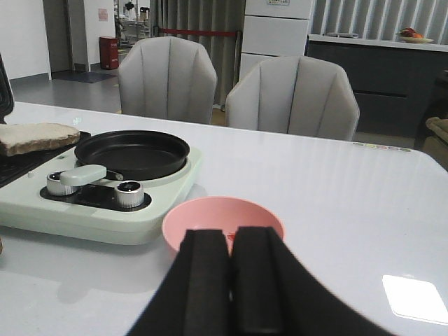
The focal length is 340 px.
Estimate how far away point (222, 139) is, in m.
0.816
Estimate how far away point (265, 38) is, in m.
3.081
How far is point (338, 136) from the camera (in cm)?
120.1
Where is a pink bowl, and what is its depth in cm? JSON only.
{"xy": [222, 213], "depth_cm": 42.5}
